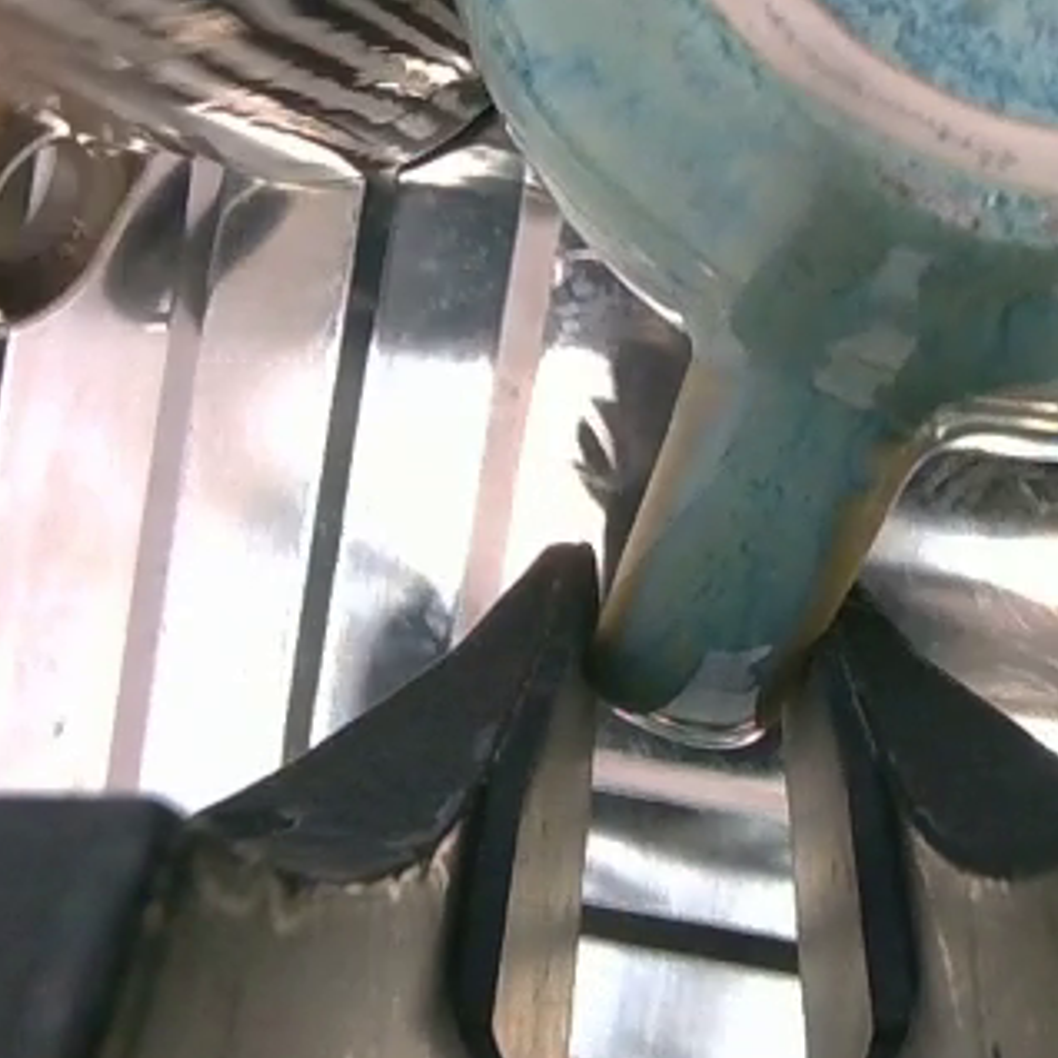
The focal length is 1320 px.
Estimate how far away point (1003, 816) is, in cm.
7.3
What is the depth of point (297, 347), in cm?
17.0
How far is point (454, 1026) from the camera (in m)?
0.06
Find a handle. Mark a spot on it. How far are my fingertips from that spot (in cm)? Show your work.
Where the fingertips would meet: pixel (692, 576), depth: about 14.9 cm
Handle: pixel (773, 490), depth: about 10.5 cm
Ahead = object depth - fingertip depth = 10.5 - 14.9 = -4.4 cm
Right of the fingertips: about 0.7 cm
Down from the fingertips: about -1.2 cm
Distance = sqrt(ahead^2 + right^2 + down^2) = sqrt((-4.4)^2 + 0.7^2 + (-1.2)^2) = 4.6 cm
